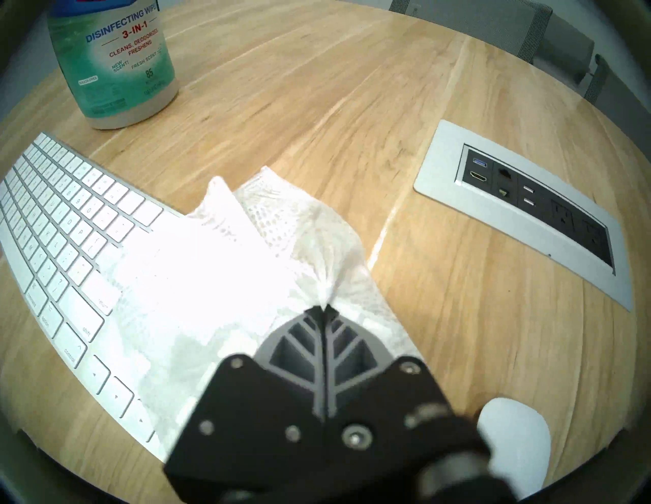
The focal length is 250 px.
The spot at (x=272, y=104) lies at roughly 0.236 meters from the camera.
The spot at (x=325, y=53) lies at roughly 0.312 meters from the camera.
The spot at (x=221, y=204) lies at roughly 0.162 meters from the camera.
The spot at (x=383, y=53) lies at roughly 0.330 meters from the camera.
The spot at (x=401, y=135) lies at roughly 0.225 meters from the camera.
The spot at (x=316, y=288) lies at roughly 0.133 meters from the camera.
